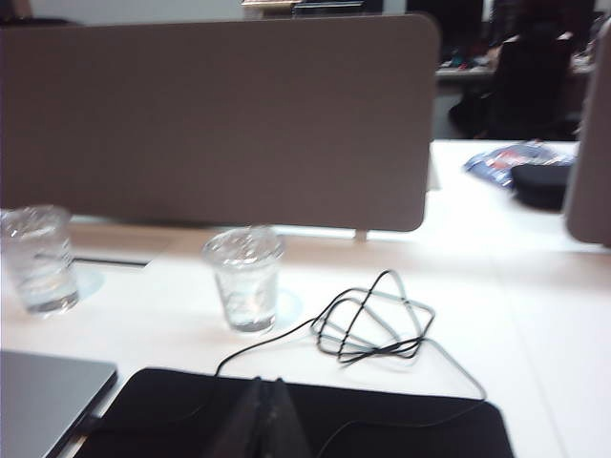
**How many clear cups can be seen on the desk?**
Two clear cups

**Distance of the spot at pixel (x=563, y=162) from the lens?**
That's 94.0 cm.

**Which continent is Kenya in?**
Kenya is in Africa.

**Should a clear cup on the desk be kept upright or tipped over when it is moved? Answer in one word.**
Upright

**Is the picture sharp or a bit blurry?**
A bit blurry

